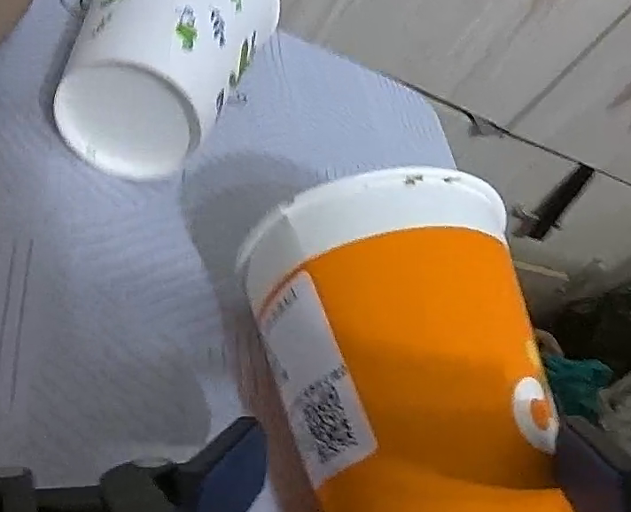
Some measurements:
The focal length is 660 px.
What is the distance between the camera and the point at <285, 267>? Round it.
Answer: 17 cm
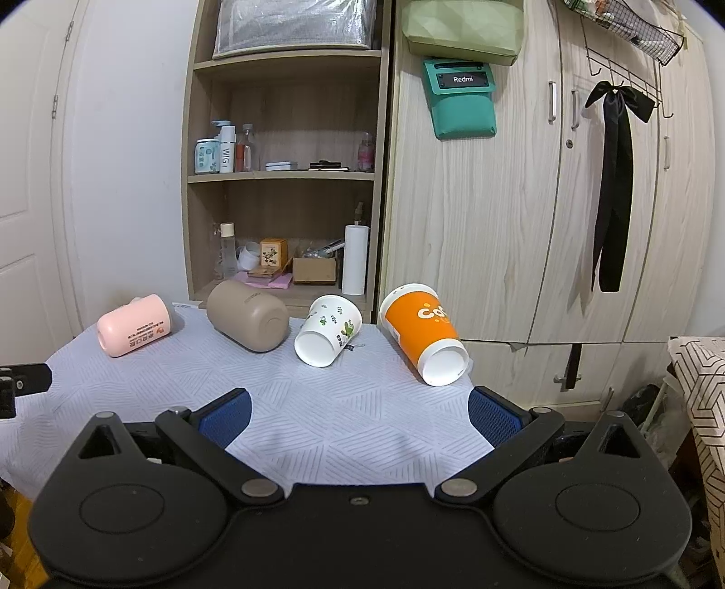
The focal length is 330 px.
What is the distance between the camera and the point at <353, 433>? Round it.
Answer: 30 cm
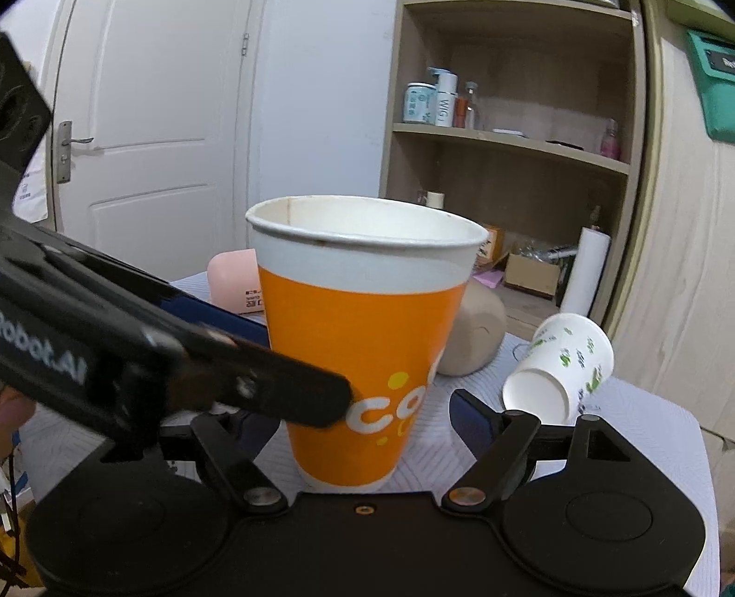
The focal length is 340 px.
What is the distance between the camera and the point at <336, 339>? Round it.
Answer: 11 cm
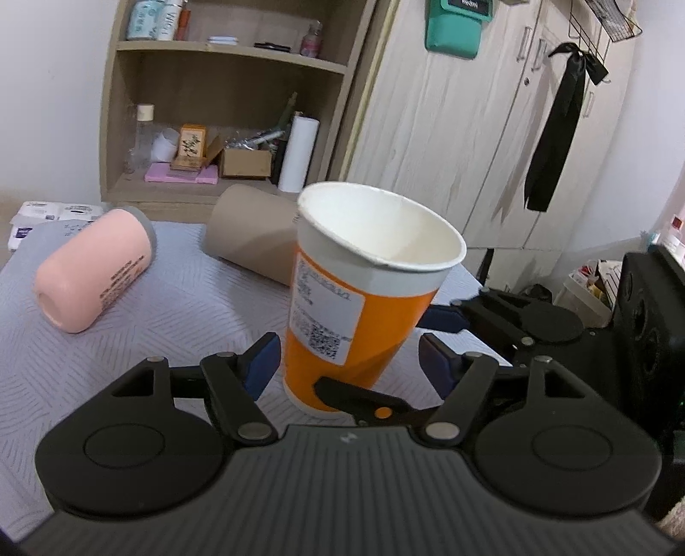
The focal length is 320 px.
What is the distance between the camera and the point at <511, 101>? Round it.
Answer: 64 cm
